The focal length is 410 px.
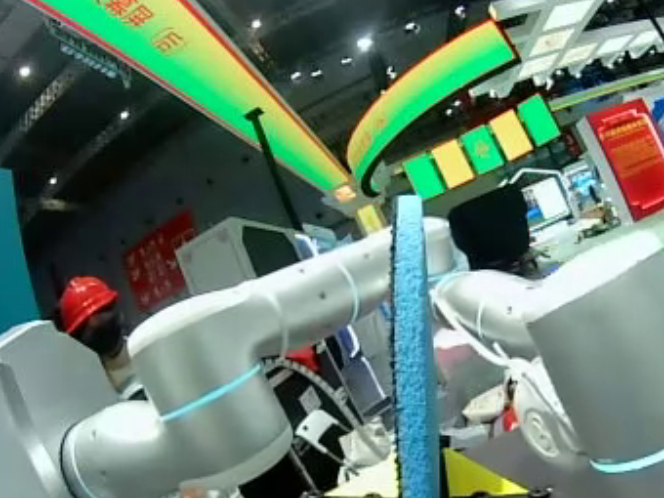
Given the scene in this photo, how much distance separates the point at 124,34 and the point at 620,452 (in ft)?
20.922

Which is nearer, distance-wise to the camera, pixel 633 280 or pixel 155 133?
pixel 633 280

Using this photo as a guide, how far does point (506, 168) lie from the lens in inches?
306.18

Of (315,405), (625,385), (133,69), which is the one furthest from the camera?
(133,69)

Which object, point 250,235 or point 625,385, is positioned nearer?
point 625,385

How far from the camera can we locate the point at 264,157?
25.745 ft

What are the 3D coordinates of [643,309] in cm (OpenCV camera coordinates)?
(13.9, 2.4, 14.7)

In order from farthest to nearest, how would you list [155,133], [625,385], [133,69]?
1. [155,133]
2. [133,69]
3. [625,385]

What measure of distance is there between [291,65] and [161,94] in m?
2.313

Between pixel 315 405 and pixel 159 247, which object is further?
pixel 159 247

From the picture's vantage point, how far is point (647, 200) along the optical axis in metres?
6.330

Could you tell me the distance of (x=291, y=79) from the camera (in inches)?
282.42

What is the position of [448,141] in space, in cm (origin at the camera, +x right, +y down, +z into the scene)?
(224.8, -221.3, 796.0)

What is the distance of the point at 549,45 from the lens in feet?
23.434

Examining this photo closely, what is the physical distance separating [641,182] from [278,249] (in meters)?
6.875

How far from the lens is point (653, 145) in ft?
20.602

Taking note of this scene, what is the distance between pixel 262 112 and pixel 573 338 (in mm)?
7480

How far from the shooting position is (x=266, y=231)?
6296 mm

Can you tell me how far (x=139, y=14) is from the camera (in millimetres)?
4576

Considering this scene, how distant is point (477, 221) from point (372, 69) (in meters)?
3.525

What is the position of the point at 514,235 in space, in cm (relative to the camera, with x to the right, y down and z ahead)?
(293.8, -27.3, 628.5)

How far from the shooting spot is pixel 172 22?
4.837m

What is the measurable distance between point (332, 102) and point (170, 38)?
147.45 inches
